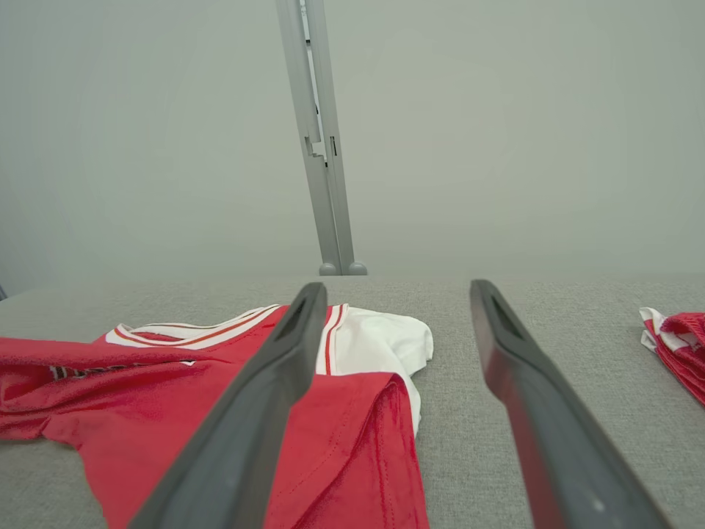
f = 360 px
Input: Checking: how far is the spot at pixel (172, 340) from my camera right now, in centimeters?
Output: approx. 35.5 cm
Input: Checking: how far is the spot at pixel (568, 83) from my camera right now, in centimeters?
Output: approx. 55.5 cm
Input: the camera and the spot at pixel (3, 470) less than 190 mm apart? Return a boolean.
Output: false
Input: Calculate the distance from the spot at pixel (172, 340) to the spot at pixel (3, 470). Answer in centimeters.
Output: approx. 14.2 cm
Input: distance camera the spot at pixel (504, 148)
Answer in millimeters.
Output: approx. 620 mm
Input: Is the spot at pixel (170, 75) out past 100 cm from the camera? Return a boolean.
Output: false
